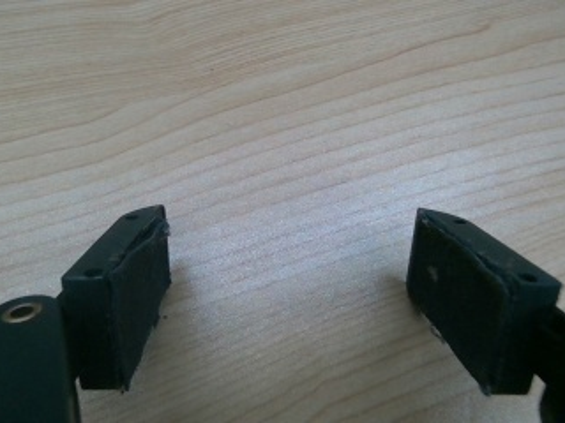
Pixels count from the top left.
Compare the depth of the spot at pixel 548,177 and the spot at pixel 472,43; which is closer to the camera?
the spot at pixel 548,177

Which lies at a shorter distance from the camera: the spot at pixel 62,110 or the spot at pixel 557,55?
the spot at pixel 62,110

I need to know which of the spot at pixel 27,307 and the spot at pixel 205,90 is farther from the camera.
the spot at pixel 205,90

